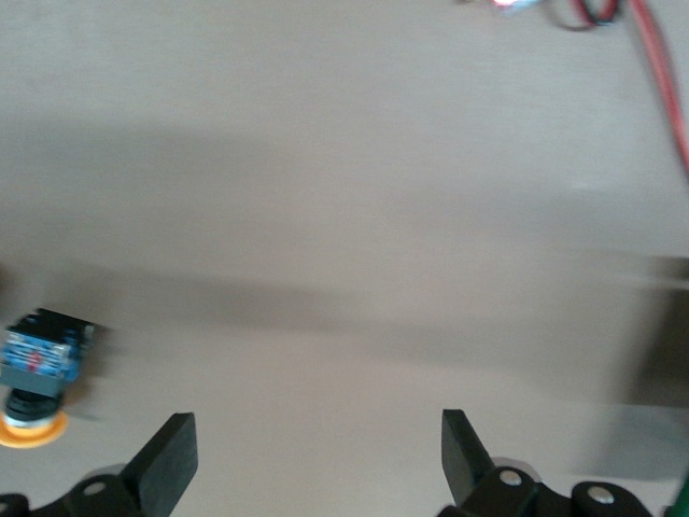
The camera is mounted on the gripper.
Query: From the camera, how far is the yellow-orange button located at (38, 372)? Reply in plain English.
Result: It's 9.8 in away.
Query: distance camera point (24, 392)
Reply in plain English.
Result: Looks like 10.1 in.
Query: Next: point (219, 486) or point (68, 262), which is closer to the camera? Reply in plain English.
Result: The closer one is point (68, 262).
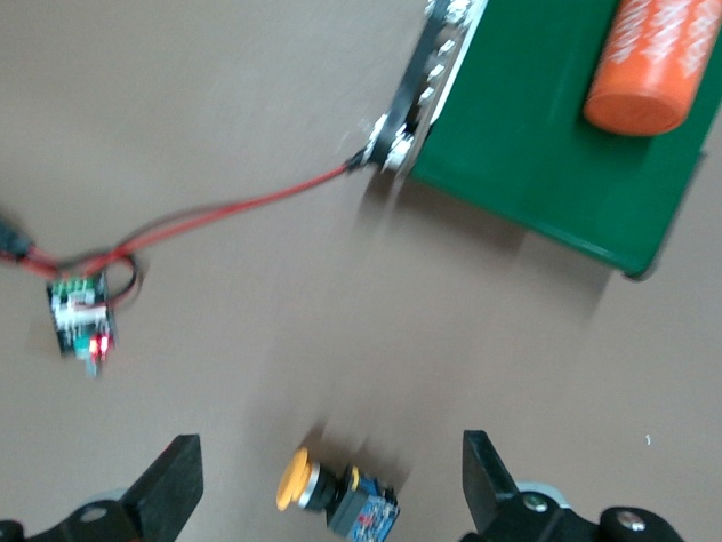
Query: From the camera, how far is the yellow-capped button located at (328, 501)? Reply in plain English.
Result: It's 11.3 in away.
Query: distance camera point (707, 121)
Reply in plain English.
Result: Looks like 9.9 in.
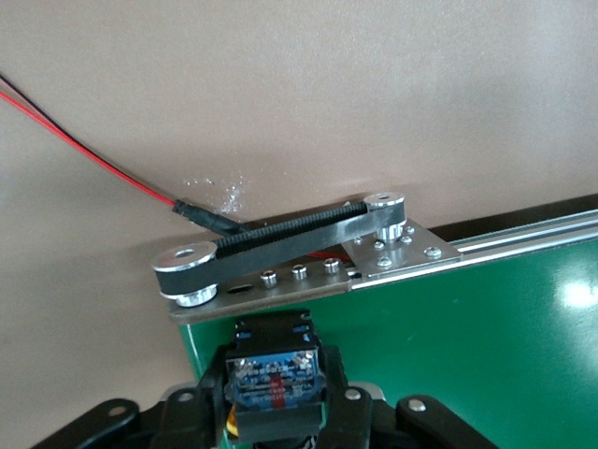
Query: From the camera, how far is the drive pulley located at (172, 258)? Reply in plain English.
Result: It's 6.1 in away.
Query: distance camera point (223, 408)
Reply in plain English.
Result: Looks like 5.4 in.
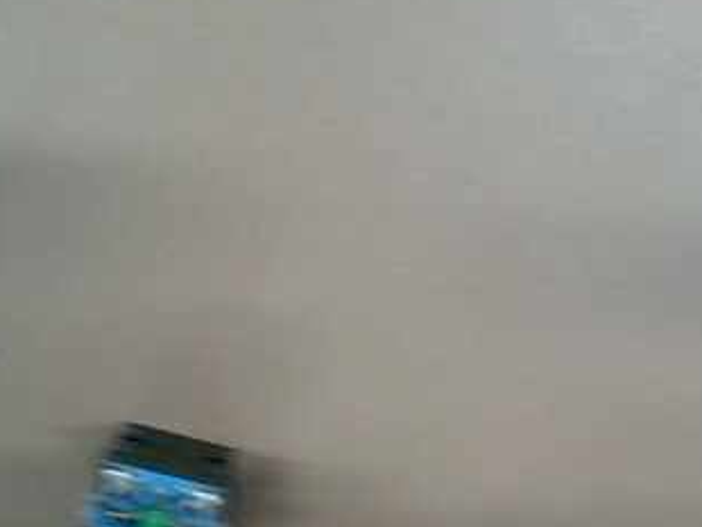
Query: From the camera, how far is point (544, 290)? Reply in plain English.
Result: It's 9.7 in away.
Query: distance camera point (632, 358)
Reply in plain English.
Result: Looks like 9.9 in.
